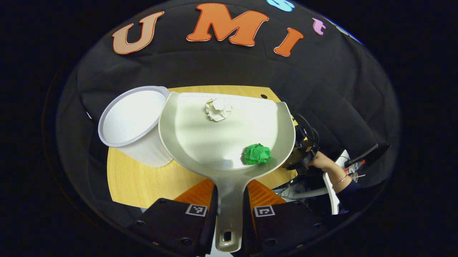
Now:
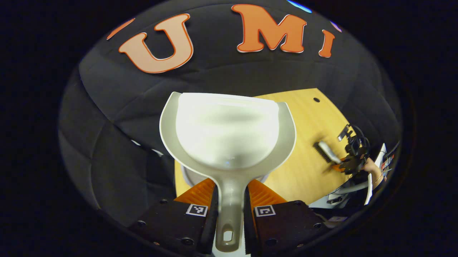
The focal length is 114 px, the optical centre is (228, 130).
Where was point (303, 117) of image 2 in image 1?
hidden
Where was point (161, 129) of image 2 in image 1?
moved
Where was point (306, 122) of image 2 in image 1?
hidden
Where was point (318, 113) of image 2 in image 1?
hidden
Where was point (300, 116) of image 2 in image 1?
hidden
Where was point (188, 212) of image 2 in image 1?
on the gripper
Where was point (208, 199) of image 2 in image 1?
on the gripper
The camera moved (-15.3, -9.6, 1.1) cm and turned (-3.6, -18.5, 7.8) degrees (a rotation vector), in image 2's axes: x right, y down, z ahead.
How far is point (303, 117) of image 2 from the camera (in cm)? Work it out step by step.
Same point in image 1: hidden, so can't triangulate
Depth by eye ≈ 46.0 cm
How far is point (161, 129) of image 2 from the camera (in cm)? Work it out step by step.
Same point in image 1: it moved, so can't triangulate
Depth by eye ≈ 12.5 cm
